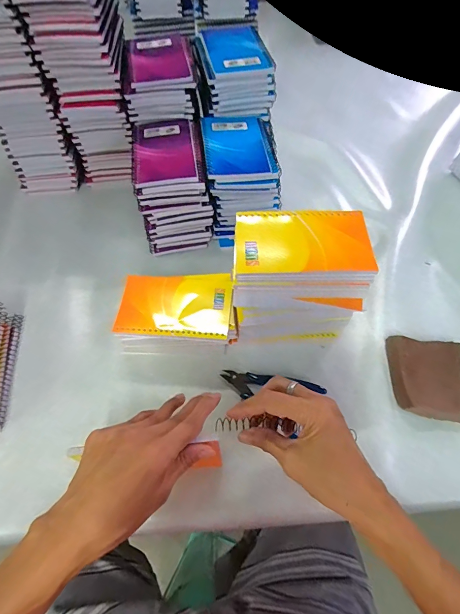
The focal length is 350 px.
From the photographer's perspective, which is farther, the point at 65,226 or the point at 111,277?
the point at 65,226

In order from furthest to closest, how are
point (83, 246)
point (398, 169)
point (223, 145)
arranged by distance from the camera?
point (398, 169), point (83, 246), point (223, 145)

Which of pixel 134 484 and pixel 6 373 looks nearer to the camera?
pixel 134 484

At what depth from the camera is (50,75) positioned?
1.507 feet

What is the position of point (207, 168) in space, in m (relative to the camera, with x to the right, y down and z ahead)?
(-0.028, -0.177, 0.444)

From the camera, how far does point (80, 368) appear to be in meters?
0.42

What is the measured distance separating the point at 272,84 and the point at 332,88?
32.2cm

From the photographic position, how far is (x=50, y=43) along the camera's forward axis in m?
0.43

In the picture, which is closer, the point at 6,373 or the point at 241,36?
the point at 6,373

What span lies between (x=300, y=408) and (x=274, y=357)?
0.523 ft

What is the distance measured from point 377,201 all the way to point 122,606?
673mm

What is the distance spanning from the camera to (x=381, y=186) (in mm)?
573

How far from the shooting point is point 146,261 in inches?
20.35

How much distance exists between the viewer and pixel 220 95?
1.621ft

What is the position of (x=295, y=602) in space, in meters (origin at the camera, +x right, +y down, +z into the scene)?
(0.083, 0.372, 0.437)

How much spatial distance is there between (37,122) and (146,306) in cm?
34.2

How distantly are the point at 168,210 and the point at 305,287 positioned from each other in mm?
238

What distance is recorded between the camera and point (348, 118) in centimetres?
67.7

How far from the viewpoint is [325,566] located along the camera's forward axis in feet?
1.48

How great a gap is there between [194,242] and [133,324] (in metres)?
0.18

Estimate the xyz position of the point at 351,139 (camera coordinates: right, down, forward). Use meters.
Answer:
(0.224, -0.308, 0.640)

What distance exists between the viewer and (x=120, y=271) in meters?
0.50

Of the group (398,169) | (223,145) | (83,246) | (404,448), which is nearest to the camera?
(404,448)
